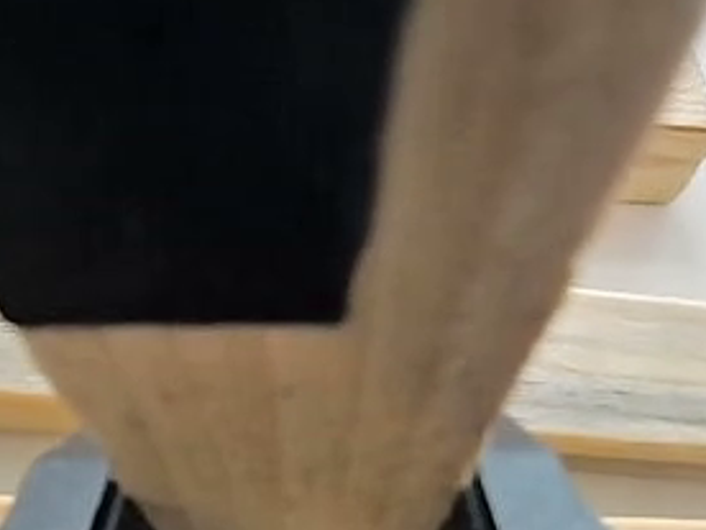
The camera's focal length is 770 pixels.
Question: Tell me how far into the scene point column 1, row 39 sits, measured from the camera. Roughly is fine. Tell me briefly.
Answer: Around 35 mm.

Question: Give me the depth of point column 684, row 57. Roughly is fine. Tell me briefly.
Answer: I'd say 38 mm.

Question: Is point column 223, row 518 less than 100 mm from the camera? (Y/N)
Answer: Y

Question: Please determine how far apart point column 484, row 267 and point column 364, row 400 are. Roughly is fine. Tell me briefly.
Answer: I get 14 mm.

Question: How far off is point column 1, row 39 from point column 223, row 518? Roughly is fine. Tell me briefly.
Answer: That's roughly 44 mm.

